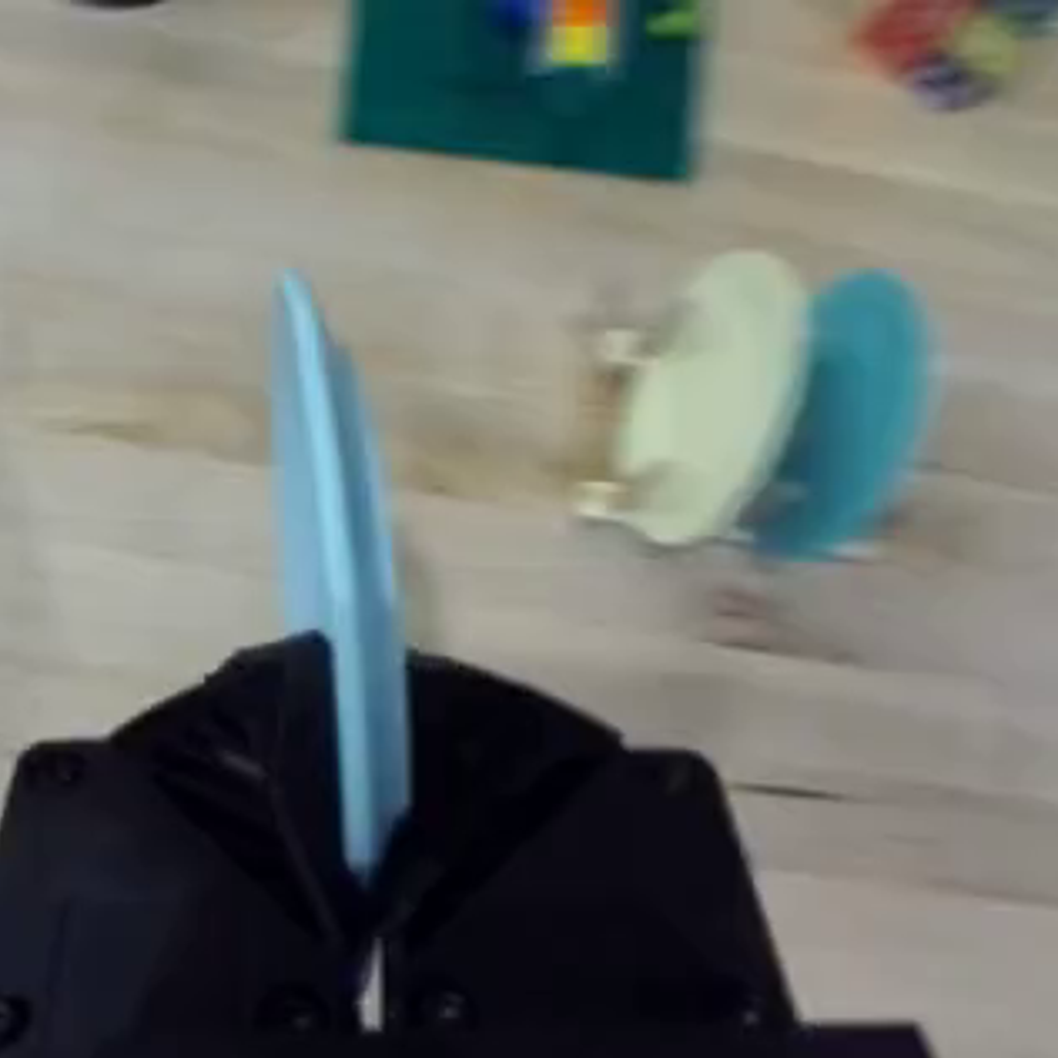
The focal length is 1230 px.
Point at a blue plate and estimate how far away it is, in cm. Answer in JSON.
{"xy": [842, 480], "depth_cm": 45.3}
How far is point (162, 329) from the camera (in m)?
0.521
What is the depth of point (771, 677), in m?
0.529
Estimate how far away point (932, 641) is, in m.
0.539
